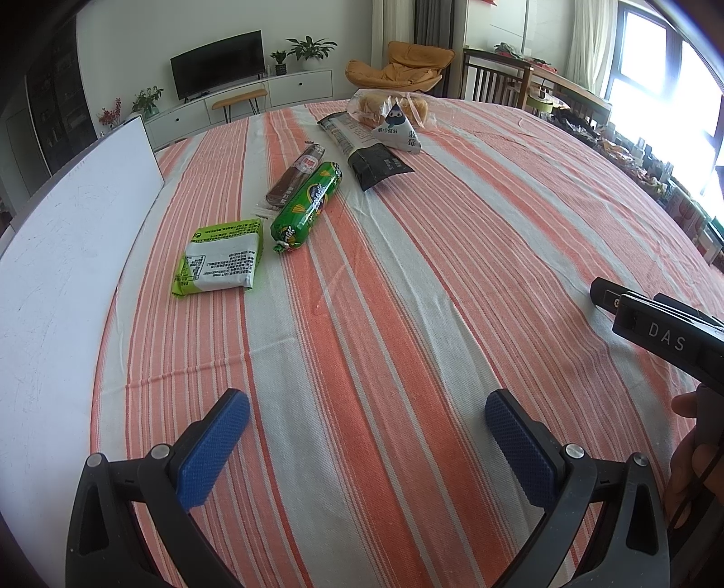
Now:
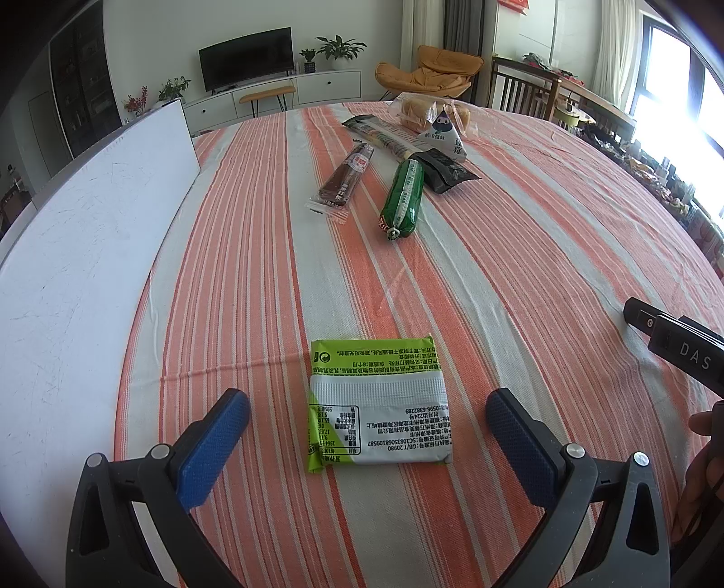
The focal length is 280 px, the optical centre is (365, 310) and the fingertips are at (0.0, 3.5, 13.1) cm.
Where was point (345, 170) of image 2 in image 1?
[293, 173]
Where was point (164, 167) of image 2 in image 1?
[126, 185]
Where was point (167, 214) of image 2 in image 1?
[132, 229]
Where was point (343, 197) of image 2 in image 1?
[287, 201]
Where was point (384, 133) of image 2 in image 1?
[342, 131]
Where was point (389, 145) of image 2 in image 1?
[341, 143]
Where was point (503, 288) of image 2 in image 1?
[450, 277]
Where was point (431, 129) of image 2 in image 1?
[384, 123]
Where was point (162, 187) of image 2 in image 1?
[125, 205]
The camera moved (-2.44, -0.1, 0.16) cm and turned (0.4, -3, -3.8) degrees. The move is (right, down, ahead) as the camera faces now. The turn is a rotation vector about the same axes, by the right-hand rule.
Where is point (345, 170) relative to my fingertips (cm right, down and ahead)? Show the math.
Same point in image 1: (293, 173)
Lens distortion: too large to triangulate
Estimated depth ≈ 20.3 cm
Right of the camera ≈ -1.6 cm
Down from the camera ≈ -11.2 cm
From the fingertips = (right, down, depth) − fingertips = (-1.6, -11.2, 20.3) − (0.0, 3.5, 13.1) = (-1.6, -14.7, 7.2) cm
Is that point where the fingertips would close? no
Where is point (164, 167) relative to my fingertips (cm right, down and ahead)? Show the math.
Same point in image 1: (126, 185)
Lens distortion: too large to triangulate
Estimated depth ≈ 17.7 cm
Right of the camera ≈ -18.1 cm
Down from the camera ≈ -12.9 cm
From the fingertips = (right, down, depth) − fingertips = (-18.1, -12.9, 17.7) − (0.0, 3.5, 13.1) = (-18.1, -16.4, 4.6) cm
Is that point where the fingertips would close? no
